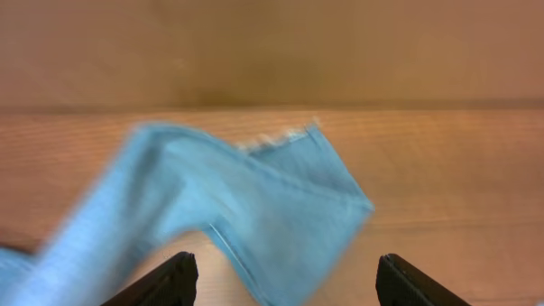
the denim near (273, 199) sideways distance from gripper: left 0.7 inches
the denim near (273, 199) approach depth from fingertips: 9.5 inches
